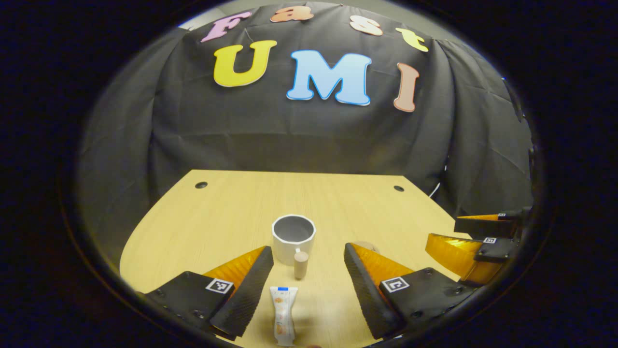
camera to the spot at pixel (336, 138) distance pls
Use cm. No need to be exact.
67 cm
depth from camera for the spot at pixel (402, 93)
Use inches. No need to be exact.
21 in
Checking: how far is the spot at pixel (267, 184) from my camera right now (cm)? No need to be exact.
62 cm
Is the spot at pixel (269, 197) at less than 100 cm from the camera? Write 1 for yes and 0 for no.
1
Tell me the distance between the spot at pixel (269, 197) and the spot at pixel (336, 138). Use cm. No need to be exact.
41 cm
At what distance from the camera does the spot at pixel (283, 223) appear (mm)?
317 mm
